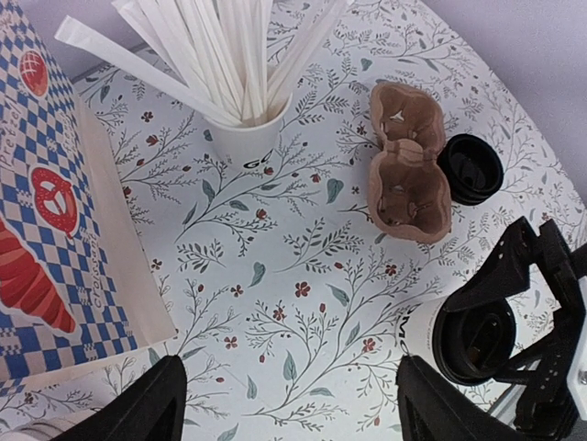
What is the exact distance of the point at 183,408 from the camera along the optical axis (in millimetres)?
91

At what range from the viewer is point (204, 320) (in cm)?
30.3

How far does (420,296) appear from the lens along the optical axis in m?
0.334

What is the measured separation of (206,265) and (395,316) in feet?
0.704

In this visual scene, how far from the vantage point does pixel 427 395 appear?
6.9 cm

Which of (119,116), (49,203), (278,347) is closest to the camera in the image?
(49,203)

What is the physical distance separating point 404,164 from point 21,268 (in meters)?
0.357

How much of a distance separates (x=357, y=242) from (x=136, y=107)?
33.4 cm

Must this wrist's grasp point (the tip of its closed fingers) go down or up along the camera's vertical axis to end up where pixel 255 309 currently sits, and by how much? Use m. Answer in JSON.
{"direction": "down", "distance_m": 0.044}

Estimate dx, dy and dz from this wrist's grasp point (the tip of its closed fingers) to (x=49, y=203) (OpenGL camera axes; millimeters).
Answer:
(-153, 60, -64)

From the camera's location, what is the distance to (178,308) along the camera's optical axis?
30.3 cm

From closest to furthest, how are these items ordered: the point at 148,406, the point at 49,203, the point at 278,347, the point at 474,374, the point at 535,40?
the point at 148,406
the point at 49,203
the point at 474,374
the point at 278,347
the point at 535,40

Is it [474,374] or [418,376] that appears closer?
[418,376]

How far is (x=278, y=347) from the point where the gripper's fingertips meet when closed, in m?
0.225

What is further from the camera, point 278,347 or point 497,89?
point 497,89

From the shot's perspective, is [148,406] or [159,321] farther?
[159,321]

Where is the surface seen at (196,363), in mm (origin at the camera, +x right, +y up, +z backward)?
(-97, -151, -288)

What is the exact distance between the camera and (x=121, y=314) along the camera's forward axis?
197 mm

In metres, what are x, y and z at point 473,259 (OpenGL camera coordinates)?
(0.237, -0.056, -0.356)

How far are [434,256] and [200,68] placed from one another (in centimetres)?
32.5

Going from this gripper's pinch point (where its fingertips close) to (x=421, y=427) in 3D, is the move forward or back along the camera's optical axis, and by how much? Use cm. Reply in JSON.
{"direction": "back", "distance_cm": 1.9}

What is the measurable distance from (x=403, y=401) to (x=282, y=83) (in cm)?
24.8

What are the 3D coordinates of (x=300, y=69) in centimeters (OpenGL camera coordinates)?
(0.8, 11.8, -23.4)

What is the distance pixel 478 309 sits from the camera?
210mm

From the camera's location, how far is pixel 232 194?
34.8cm

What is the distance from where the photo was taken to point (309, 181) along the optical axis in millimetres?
363

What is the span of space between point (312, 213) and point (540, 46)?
554 mm
